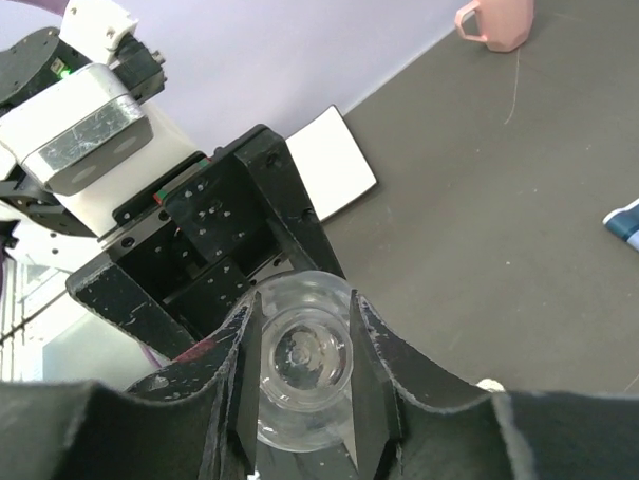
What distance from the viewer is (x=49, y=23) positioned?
0.530 m

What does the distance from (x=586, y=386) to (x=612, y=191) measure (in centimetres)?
23.2

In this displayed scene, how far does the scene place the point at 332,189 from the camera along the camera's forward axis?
2.163 feet

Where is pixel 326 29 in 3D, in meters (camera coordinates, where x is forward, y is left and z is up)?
(0.694, -0.012, 0.353)

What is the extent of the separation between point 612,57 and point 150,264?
26.39 inches

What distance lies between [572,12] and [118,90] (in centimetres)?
74.8

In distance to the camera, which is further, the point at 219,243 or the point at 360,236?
the point at 360,236

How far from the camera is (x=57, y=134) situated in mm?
132

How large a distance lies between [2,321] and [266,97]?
2.549 feet

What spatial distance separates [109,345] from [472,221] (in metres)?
0.644

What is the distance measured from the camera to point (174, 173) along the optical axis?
186 millimetres

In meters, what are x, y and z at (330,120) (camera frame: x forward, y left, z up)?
(0.731, -0.019, 0.211)

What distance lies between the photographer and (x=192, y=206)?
187 mm

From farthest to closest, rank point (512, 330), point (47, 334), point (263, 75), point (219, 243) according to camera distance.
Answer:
point (47, 334), point (263, 75), point (512, 330), point (219, 243)

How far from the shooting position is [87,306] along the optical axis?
0.163 meters

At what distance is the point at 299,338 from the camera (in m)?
0.147

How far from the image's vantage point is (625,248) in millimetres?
449

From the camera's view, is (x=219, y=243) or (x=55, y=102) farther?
(x=219, y=243)

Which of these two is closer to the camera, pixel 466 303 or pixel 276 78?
pixel 466 303

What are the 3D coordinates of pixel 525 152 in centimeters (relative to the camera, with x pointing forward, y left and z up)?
(56.0, -28.0, 11.8)

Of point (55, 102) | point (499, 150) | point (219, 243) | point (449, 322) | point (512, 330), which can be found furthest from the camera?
point (499, 150)

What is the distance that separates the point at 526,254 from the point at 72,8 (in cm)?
49.4

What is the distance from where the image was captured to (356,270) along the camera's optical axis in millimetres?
589
